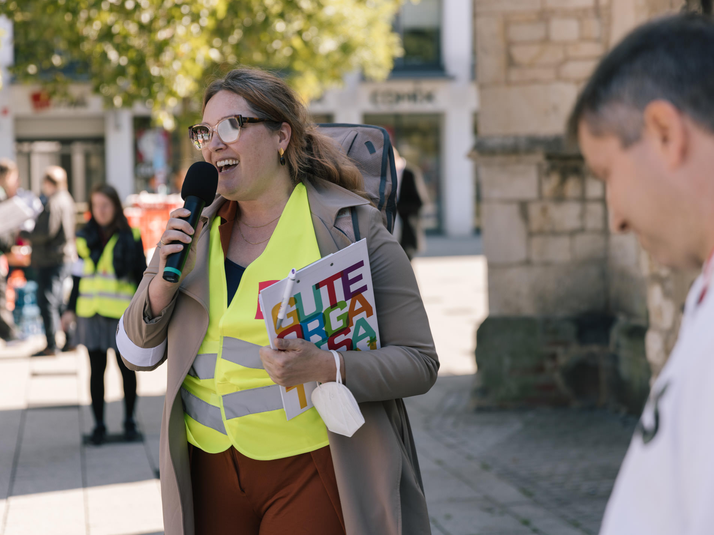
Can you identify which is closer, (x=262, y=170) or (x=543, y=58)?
(x=262, y=170)

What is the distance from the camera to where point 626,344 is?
22.4 feet

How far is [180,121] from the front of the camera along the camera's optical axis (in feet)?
50.4

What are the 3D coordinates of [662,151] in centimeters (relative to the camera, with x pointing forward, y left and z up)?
(101, -36, 14)

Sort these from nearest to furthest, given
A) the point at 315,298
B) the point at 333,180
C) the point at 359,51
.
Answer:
the point at 315,298, the point at 333,180, the point at 359,51

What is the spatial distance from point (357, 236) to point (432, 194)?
27.3m

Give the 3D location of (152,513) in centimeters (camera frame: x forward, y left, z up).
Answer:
(491, 116, -140)

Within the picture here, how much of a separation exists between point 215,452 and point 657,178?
5.34ft

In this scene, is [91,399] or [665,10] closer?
[665,10]

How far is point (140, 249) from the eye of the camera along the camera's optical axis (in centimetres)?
657

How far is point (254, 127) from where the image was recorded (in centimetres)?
244

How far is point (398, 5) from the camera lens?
17.9m

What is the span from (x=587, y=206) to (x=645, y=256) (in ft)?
4.85

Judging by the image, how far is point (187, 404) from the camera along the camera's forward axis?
243 cm

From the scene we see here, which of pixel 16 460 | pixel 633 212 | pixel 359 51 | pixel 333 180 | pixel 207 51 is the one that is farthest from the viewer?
pixel 359 51

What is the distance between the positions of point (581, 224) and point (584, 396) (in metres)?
1.43

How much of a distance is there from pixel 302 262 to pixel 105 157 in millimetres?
25707

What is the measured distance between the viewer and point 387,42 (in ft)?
72.8

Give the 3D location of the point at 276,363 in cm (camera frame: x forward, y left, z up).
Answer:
(209, 20, -23)

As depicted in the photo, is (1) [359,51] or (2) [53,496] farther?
(1) [359,51]

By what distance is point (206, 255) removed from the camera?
2.45 metres

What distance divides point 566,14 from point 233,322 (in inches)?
222

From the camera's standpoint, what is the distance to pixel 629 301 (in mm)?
6965
